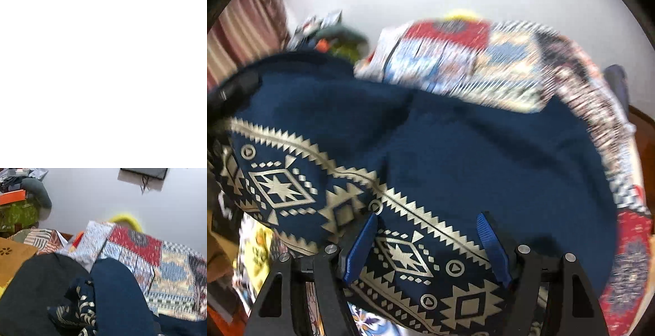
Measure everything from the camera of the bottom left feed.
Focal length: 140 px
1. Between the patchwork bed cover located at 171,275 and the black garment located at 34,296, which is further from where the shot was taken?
the patchwork bed cover
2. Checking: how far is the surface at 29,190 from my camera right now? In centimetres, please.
about 113.5 centimetres
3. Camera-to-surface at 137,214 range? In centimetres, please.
about 127.5 centimetres
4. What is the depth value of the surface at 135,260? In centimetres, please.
about 50.9 centimetres
